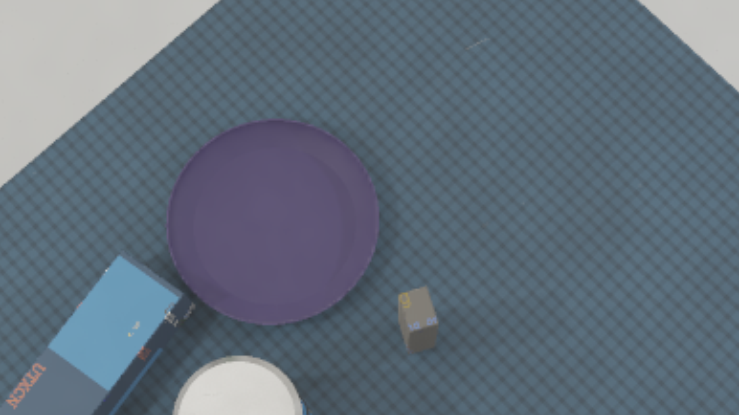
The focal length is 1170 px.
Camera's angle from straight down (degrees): 16
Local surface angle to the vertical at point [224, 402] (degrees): 90
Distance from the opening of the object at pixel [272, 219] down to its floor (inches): 0.5
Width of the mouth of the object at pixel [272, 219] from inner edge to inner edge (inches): 5.5
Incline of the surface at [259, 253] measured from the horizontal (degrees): 0
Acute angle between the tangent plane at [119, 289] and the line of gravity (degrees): 90
